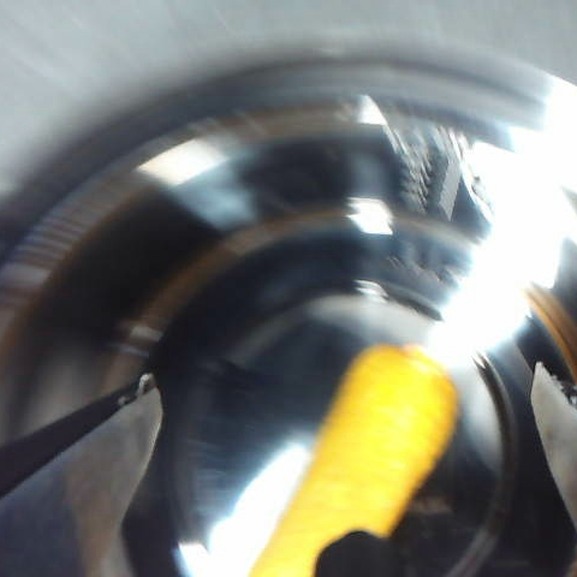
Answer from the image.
Q: Robot, how far are your fingertips from the yellow corn?
A: 0.051 metres
